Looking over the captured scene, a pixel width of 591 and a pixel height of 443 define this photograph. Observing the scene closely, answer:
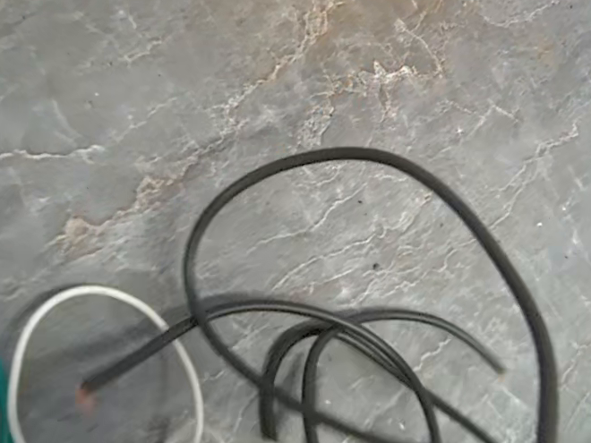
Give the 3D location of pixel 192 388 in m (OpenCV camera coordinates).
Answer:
(-0.028, 0.043, 0.167)

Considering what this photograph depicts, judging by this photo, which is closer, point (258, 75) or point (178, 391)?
point (178, 391)

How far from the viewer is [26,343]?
150 millimetres

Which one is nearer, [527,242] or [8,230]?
[8,230]

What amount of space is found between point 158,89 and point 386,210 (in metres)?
0.087

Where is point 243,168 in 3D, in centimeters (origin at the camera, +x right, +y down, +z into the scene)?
(-1.6, -1.6, 19.2)

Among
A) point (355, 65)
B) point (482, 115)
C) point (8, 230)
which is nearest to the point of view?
point (8, 230)

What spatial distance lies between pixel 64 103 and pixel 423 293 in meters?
0.130

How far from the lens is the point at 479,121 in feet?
0.818

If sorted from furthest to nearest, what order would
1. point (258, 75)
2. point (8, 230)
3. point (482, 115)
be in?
point (482, 115), point (258, 75), point (8, 230)

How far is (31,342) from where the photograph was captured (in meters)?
0.151

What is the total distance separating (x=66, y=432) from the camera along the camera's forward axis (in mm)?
150

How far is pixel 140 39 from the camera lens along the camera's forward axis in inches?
7.34

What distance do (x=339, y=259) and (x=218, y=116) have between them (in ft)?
0.191

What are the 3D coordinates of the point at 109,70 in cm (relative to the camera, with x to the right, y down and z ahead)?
(-5.5, -4.2, 17.9)

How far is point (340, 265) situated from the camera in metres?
0.200

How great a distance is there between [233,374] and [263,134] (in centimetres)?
7.2

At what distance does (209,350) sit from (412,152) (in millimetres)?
106

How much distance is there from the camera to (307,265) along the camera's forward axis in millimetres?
194

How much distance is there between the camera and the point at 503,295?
0.756ft

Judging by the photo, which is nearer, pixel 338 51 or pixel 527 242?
pixel 338 51

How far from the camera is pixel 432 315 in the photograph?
8.24 inches
